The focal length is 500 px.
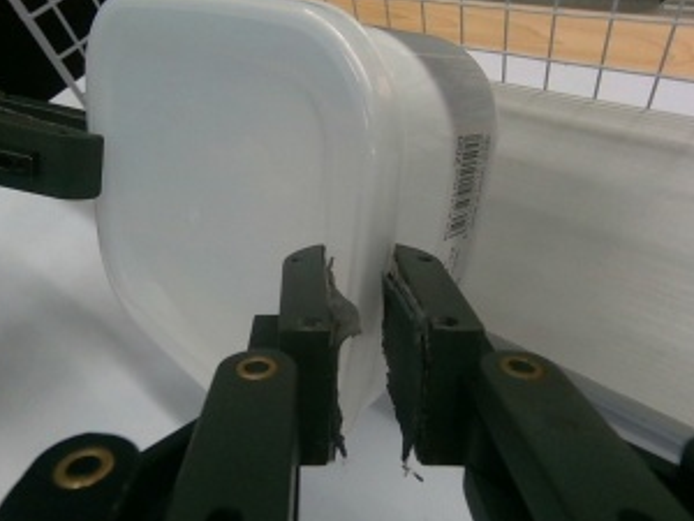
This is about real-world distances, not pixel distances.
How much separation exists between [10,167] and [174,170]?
0.173 ft

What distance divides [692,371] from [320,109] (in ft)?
0.535

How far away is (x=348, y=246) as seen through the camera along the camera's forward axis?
105mm

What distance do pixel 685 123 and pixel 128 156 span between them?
0.255 m

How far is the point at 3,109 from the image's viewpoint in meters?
0.161

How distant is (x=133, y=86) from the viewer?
0.533ft

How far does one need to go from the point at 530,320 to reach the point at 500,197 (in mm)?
68

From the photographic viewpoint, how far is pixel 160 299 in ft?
0.614

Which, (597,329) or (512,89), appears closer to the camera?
(597,329)

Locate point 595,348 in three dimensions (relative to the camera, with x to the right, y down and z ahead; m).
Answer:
(0.092, 0.033, 0.192)

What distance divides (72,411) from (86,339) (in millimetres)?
41

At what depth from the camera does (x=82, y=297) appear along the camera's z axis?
0.282m

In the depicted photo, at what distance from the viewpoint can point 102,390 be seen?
242 mm

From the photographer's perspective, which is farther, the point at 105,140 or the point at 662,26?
the point at 662,26

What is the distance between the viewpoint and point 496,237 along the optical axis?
0.758 feet

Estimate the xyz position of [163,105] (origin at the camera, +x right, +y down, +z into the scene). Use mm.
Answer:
(-59, -50, 157)

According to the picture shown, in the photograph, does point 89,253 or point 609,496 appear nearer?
point 609,496

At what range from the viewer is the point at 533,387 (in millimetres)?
68

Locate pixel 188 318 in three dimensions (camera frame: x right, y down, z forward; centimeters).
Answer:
(-5.8, 2.1, 18.1)

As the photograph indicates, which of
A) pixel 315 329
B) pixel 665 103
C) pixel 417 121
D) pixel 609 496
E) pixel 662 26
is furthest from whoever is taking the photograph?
pixel 662 26

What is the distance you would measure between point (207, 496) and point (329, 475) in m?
0.163

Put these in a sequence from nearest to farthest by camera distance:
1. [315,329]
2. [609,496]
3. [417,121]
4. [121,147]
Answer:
[609,496] < [315,329] < [417,121] < [121,147]

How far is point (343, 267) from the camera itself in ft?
0.353
